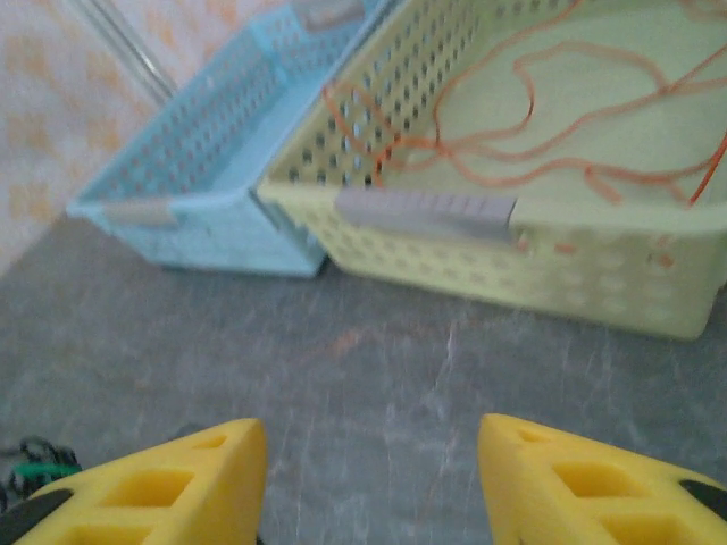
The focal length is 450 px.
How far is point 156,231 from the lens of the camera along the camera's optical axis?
31.4 centimetres

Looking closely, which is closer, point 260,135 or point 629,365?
point 629,365

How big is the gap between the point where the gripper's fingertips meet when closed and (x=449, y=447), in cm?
11.1

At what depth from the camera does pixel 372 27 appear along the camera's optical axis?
0.309 meters

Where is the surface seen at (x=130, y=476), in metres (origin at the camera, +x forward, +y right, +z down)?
(0.070, -0.038, 0.033)

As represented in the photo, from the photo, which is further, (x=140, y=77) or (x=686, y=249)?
(x=140, y=77)

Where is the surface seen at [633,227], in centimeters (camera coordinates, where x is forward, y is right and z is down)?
(12.4, 7.5, -1.2)

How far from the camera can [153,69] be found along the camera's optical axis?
68.3 cm

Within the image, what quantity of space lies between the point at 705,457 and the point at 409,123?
0.850ft

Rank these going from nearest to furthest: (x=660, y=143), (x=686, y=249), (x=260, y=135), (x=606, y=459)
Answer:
(x=606, y=459)
(x=686, y=249)
(x=660, y=143)
(x=260, y=135)

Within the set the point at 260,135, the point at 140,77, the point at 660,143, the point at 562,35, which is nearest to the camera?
the point at 660,143

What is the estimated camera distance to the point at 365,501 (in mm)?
191

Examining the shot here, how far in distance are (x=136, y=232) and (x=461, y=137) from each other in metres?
0.249

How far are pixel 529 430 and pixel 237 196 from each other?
190 millimetres

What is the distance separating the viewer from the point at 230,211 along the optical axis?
0.249 metres

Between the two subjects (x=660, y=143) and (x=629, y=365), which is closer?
(x=629, y=365)

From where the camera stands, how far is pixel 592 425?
0.565 ft

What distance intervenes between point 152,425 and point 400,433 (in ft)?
0.547

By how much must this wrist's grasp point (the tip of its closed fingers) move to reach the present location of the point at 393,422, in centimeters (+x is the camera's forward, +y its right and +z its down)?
(11.5, 1.2, 3.7)

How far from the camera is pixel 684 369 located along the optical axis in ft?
0.559

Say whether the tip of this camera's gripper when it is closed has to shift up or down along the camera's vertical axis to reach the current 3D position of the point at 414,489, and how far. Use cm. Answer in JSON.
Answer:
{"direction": "down", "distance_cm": 5.8}

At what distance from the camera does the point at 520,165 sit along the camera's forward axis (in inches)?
10.76

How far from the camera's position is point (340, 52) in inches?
18.12

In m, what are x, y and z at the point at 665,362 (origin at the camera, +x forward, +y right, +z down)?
(0.175, 0.118, 0.037)

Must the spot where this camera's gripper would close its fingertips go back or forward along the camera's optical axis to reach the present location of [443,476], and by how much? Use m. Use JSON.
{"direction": "forward", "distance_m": 0.090}

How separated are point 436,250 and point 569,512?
0.153 m

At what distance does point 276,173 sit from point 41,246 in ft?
1.583
